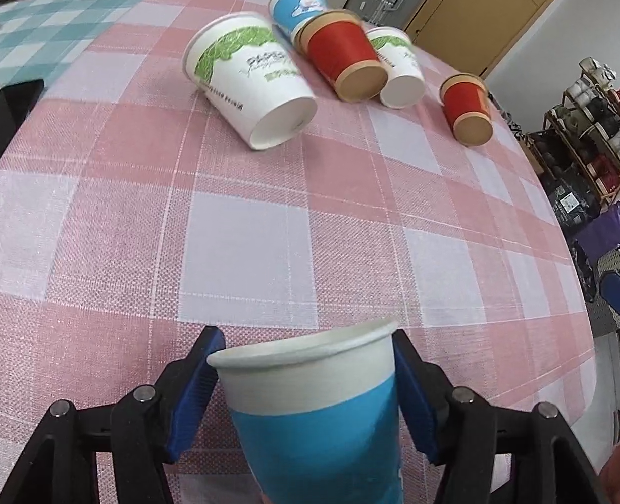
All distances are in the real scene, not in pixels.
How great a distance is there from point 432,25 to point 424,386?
2.586 m

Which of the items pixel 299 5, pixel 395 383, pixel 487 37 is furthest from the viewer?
pixel 487 37

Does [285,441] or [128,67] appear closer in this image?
[285,441]

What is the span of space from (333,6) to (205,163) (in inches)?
65.81

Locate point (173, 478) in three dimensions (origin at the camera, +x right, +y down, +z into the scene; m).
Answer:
(-0.061, 0.101, 0.101)

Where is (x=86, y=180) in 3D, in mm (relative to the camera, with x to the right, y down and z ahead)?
(-133, -43, 145)

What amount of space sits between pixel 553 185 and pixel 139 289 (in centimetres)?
184.5

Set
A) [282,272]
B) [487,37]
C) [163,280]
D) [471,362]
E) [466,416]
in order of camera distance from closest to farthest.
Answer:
[466,416] < [163,280] < [282,272] < [471,362] < [487,37]

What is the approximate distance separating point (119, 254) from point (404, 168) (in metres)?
0.236

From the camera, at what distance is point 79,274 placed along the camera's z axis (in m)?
0.124

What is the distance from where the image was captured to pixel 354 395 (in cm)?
7.7

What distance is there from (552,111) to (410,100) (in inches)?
74.09

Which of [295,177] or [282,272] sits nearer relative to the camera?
[282,272]

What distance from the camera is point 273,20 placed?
324 mm

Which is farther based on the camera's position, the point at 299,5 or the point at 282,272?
the point at 299,5

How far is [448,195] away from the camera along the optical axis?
0.907ft

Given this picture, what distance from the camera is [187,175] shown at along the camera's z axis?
174 mm

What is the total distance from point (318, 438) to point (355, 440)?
0.45 inches

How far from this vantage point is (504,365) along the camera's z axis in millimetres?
210

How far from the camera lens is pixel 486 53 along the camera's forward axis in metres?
1.920

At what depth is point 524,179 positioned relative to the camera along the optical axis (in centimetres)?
41.6

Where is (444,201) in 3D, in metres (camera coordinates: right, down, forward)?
(0.126, -0.048, 0.268)

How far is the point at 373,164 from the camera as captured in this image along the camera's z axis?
0.248 metres
